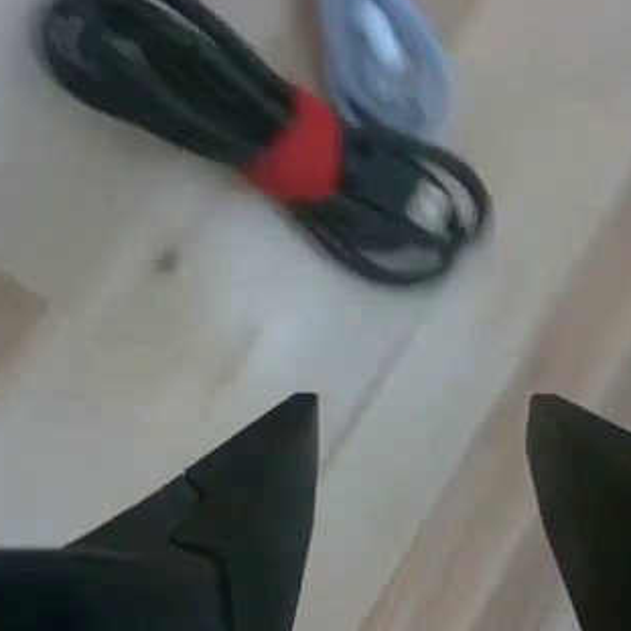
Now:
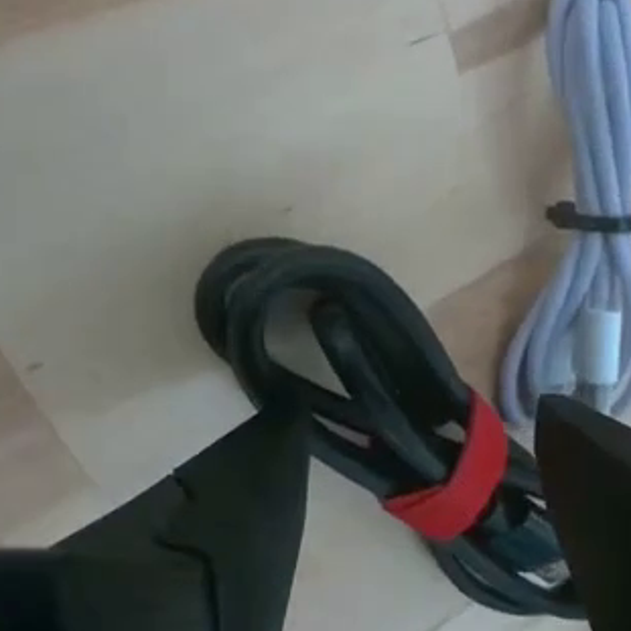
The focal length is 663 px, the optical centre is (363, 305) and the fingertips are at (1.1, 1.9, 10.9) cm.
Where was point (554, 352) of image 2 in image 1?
[354, 62]
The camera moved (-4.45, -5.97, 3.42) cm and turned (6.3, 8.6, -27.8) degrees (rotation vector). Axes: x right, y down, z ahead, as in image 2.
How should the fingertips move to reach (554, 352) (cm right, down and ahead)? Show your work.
Same point in image 1: (354, 62)
Lens distortion: small
With the camera's turn undone = (354, 62) rotated by (-6.3, -8.6, 27.8) degrees = (354, 139)
Disparity in y = 139 − 352 = -213 px
Pixels from centre = 139 − 305 = -166 px
Depth = (focal length × move down − pixels from centre × move ahead) / disparity = (663 × (-5.97) − (-166) × 3.42) / (-213) = (-3958.11 − (-567.72)) / (-213) = -3390.39 / (-213) = 15.9 cm
Right of the camera = (x − centre x) × depth / focal length = (554 − 363) × 15.9 / 663 = 4.6 cm
Down from the camera = (y − centre y) × depth / focal length = (352 − 305) × 15.9 / 663 = 1.1 cm
Offset = (right, down, depth) − fingertips = (4.6, 1.1, 15.9) − (1.1, 1.9, 10.9) = (3.5, -0.8, 5.0) cm
Between the fingers? no
